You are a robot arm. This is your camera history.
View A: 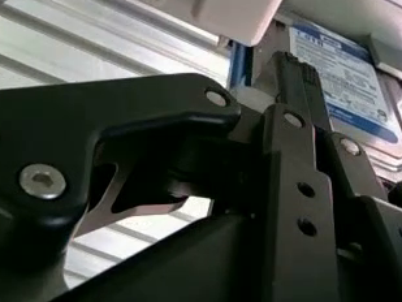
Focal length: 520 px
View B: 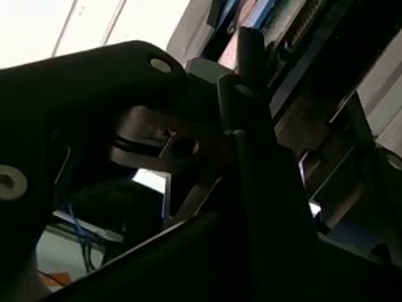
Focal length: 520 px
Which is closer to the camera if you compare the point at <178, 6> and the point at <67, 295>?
the point at <67, 295>

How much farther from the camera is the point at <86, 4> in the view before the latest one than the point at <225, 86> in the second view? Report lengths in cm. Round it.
24 centimetres

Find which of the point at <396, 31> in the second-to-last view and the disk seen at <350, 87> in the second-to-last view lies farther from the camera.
the point at <396, 31> in the second-to-last view

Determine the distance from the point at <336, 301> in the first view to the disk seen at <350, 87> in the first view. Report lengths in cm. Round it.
approx. 21 centimetres

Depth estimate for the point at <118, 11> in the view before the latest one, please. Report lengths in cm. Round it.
approx. 35 centimetres

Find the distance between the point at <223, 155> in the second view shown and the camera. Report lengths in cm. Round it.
approx. 10 centimetres

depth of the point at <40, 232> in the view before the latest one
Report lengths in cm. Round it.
approx. 7 centimetres

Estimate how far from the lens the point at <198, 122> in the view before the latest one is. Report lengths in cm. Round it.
approx. 11 centimetres

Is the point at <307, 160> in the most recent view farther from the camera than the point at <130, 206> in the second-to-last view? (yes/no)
yes

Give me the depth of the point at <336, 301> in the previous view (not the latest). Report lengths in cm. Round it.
approx. 7 centimetres

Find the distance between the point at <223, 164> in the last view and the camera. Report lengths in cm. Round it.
approx. 10 centimetres

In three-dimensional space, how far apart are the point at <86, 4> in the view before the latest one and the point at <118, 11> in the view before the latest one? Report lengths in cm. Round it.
approx. 2 centimetres

